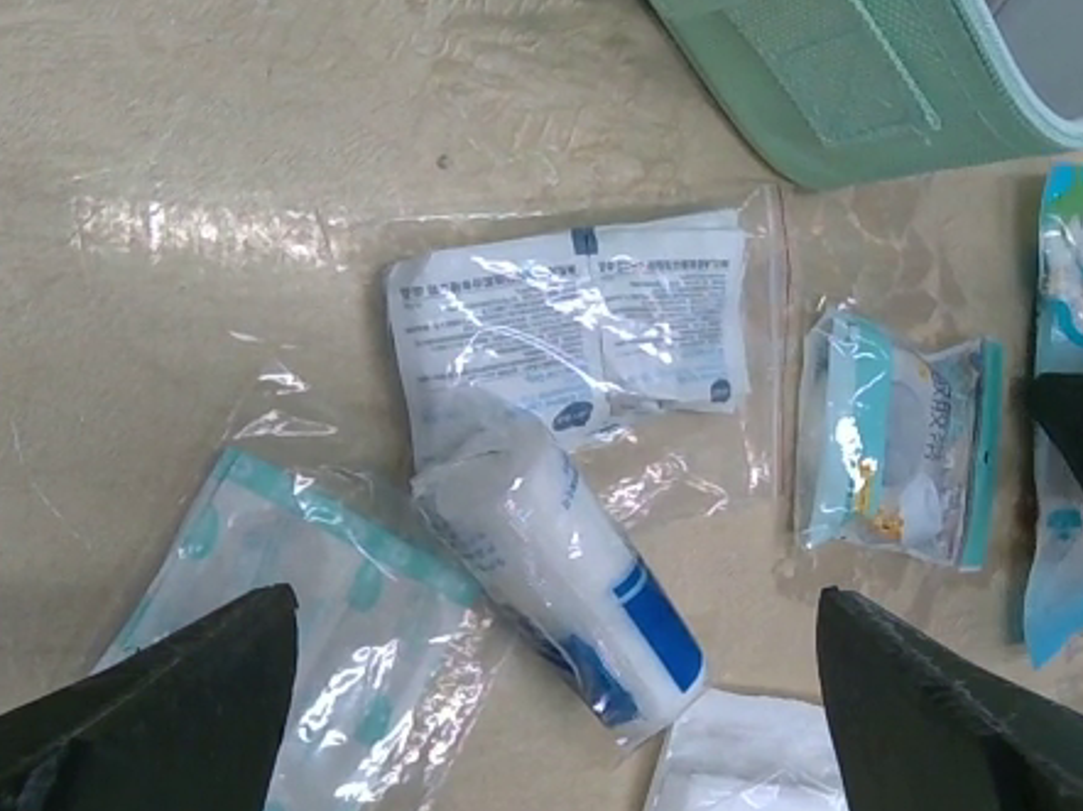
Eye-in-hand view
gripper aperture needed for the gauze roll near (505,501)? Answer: About 31 mm.
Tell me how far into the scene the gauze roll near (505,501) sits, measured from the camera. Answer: About 194 mm.
